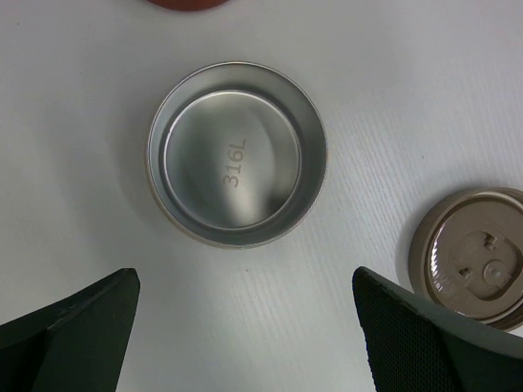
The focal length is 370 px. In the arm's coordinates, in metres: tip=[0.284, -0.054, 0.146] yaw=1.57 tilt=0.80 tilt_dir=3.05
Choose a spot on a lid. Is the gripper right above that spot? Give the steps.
Lid: at (475, 247)
Going straight down, the gripper lands at: (232, 250)
Error right in the image ≈ 0.195 m
Error up in the image ≈ -0.007 m
Image right, in the arm's axes = (cos(yaw), sin(yaw)) = (cos(1.57), sin(1.57)) = (0.001, 1.000)
Image up, in the arm's axes = (-sin(yaw), cos(yaw)) = (-1.000, 0.001)
Move = error right * image right + error up * image up = 0.195 * (0.001, 1.000) + (-0.007) * (-1.000, 0.001) = (0.007, 0.195) m
Goal = tip + move = (0.284, -0.054) + (0.007, 0.195) = (0.291, 0.141) m
Distance to move = sqrt(0.007^2 + 0.195^2) = 0.195 m
Lined up (within 0.02 m)? 0.195 >= 0.02, so no
